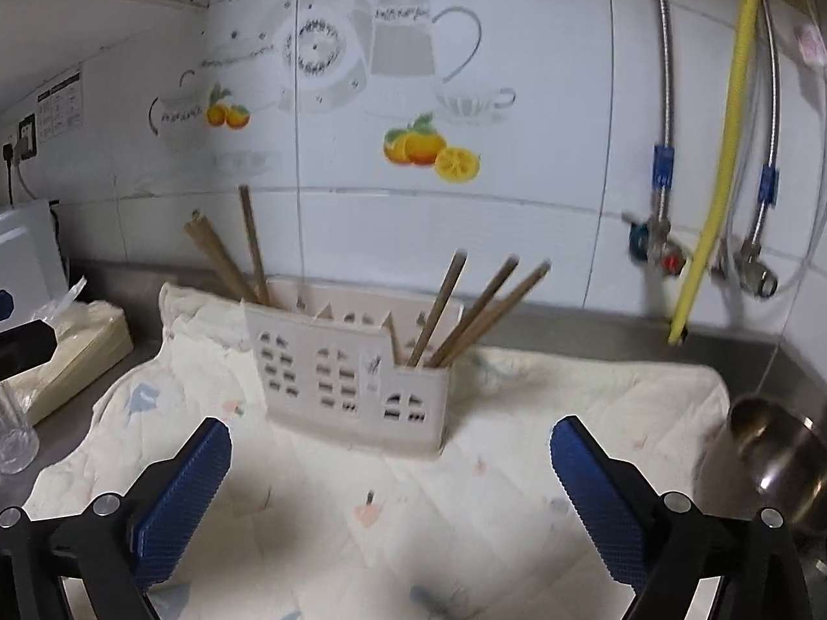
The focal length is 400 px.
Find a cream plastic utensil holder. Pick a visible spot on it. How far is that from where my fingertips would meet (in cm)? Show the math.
Where the fingertips would meet: pixel (391, 419), depth ≈ 12.9 cm
Cream plastic utensil holder: pixel (332, 376), depth ≈ 34.3 cm
Forward = object depth − fingertip depth = 34.3 − 12.9 = 21.4 cm
Right of the fingertips ≈ -4.9 cm
Down from the fingertips ≈ 2.2 cm
Total distance = √(forward² + right² + down²) = √(21.4² + (-4.9)² + 2.2²) = 22.1 cm
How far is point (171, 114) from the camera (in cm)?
41.8
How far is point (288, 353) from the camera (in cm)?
34.9
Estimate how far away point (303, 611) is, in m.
0.22
